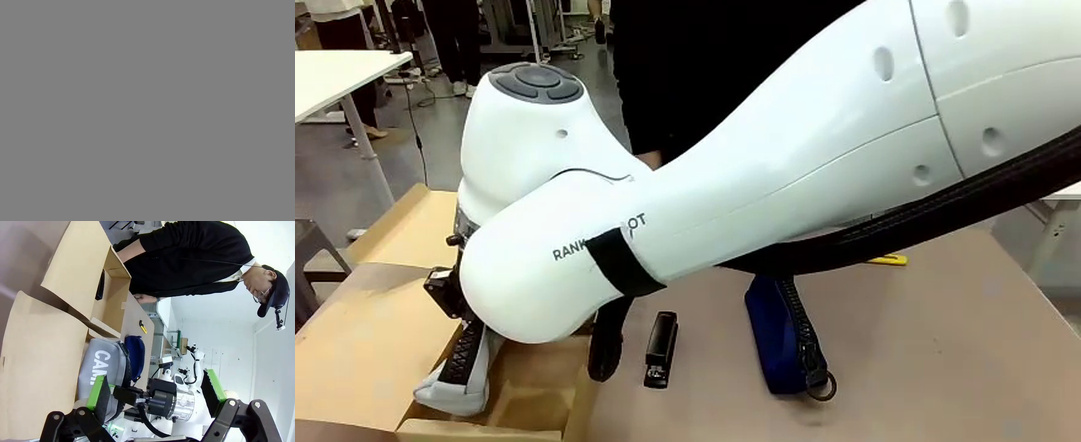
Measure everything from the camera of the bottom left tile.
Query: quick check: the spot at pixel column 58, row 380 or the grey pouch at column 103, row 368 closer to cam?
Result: The spot at pixel column 58, row 380
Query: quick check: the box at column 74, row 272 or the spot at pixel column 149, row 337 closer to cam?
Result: The box at column 74, row 272
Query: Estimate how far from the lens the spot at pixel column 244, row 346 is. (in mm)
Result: 3596 mm
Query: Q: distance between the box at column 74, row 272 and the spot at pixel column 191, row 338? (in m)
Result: 4.004 m
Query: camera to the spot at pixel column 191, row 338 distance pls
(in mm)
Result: 4095 mm
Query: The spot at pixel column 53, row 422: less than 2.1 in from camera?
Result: Nope
